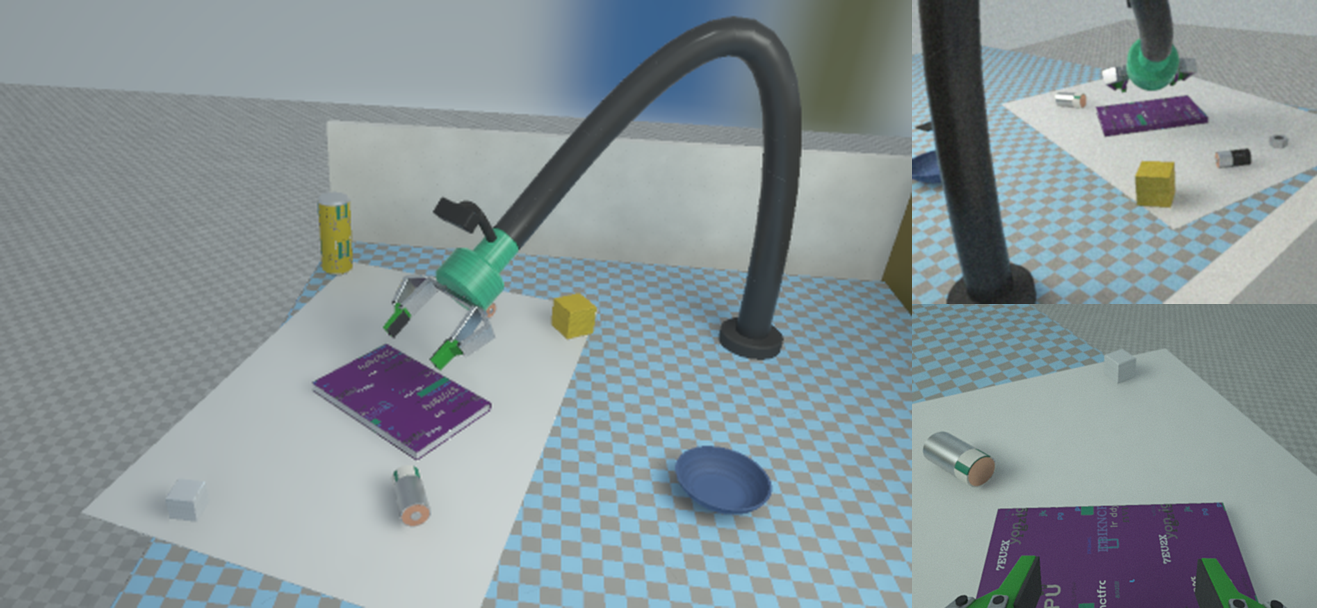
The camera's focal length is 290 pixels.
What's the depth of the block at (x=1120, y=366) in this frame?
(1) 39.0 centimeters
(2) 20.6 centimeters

1

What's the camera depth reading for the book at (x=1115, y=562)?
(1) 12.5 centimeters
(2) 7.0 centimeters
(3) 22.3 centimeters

3

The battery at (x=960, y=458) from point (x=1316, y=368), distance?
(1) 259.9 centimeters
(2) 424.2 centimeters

1

